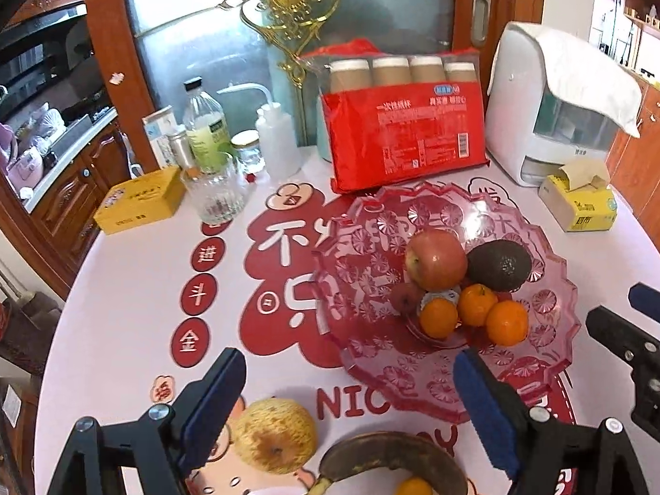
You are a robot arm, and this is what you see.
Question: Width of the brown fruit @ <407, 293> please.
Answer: 3.2 centimeters

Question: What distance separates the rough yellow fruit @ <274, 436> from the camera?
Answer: 19.3 centimeters

